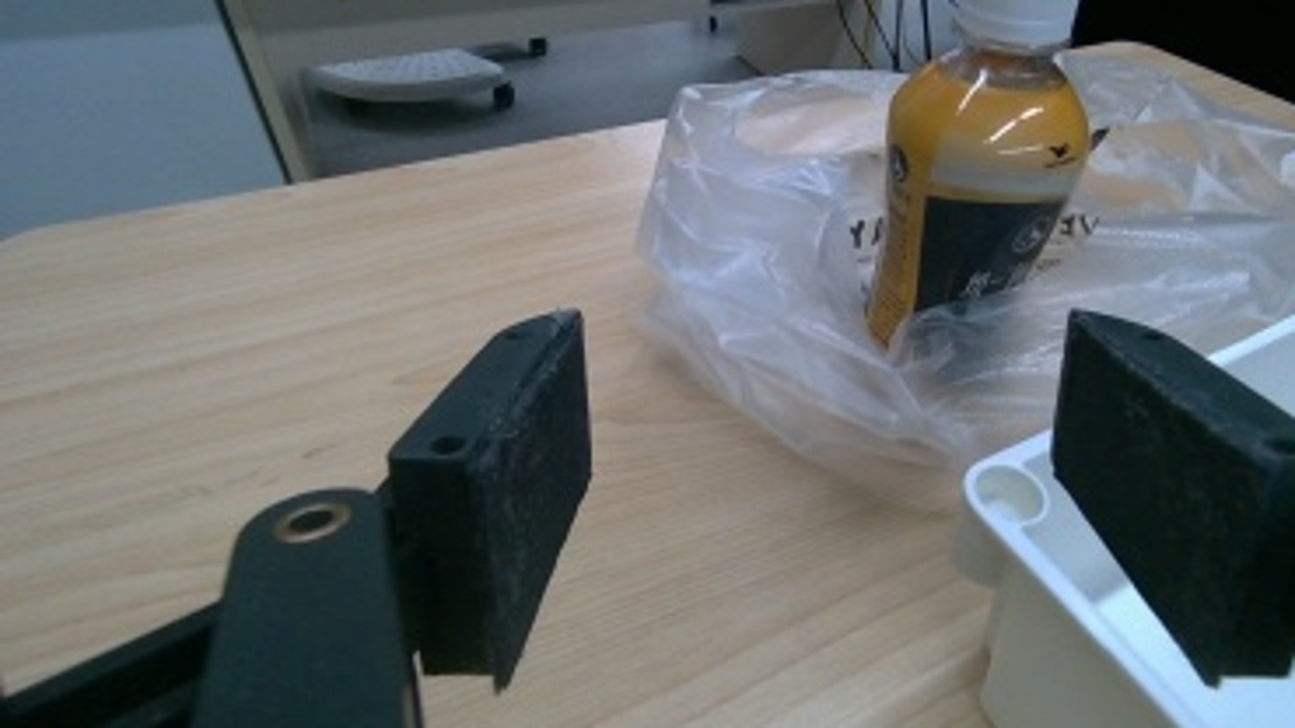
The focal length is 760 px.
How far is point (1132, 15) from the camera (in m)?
1.511
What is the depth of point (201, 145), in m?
1.203
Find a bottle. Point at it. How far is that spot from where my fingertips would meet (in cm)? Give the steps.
Where the fingertips would meet: pixel (807, 369), depth ≈ 11.4 cm
Bottle: pixel (978, 145), depth ≈ 20.4 cm
Forward = object depth - fingertip depth = 20.4 - 11.4 = 9.0 cm
Right of the fingertips ≈ 5.4 cm
Down from the fingertips ≈ -5.4 cm
Distance = √(forward² + right² + down²) = √(9.0² + 5.4² + (-5.4)²) = 11.8 cm
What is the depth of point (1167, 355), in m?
0.088
